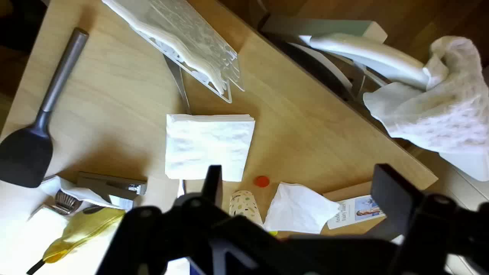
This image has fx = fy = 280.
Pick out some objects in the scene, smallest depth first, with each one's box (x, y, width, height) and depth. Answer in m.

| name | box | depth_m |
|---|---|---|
| white chair | [258, 15, 231, 166] | 0.338 |
| white cloth | [363, 36, 126, 117] | 0.403 |
| metal knife | [164, 55, 27, 142] | 0.498 |
| black spatula | [0, 28, 89, 160] | 0.534 |
| white cloth | [165, 114, 90, 68] | 0.556 |
| crumpled white napkin | [39, 176, 93, 34] | 0.602 |
| yellow plastic pouch | [28, 206, 97, 68] | 0.615 |
| white cloth | [0, 205, 119, 70] | 0.650 |
| red bottle cap | [254, 176, 16, 12] | 0.672 |
| white cloth | [264, 182, 76, 52] | 0.728 |

